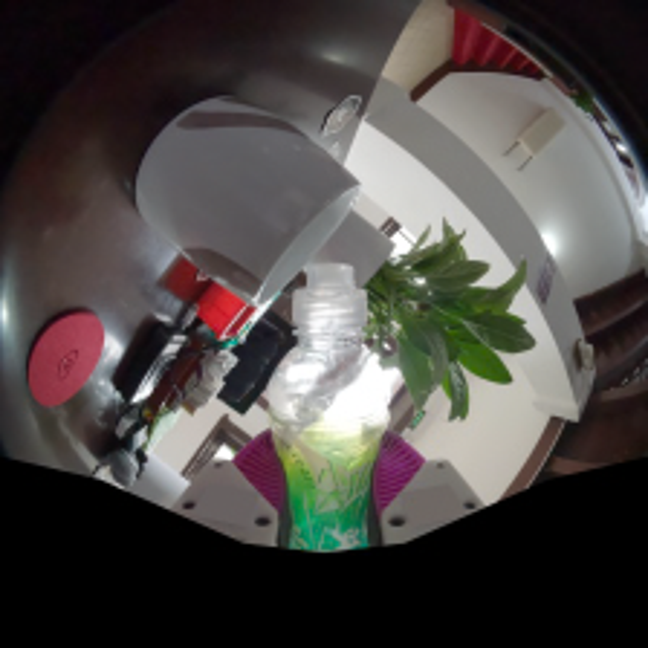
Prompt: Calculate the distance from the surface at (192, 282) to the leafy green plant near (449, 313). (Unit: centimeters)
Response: about 38.0cm

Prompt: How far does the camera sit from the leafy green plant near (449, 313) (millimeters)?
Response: about 388mm

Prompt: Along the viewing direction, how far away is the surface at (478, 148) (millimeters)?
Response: about 1861mm

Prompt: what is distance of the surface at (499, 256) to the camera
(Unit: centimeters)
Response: about 91.8cm

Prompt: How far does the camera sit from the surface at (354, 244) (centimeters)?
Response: about 39.7cm

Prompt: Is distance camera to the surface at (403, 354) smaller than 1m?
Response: yep

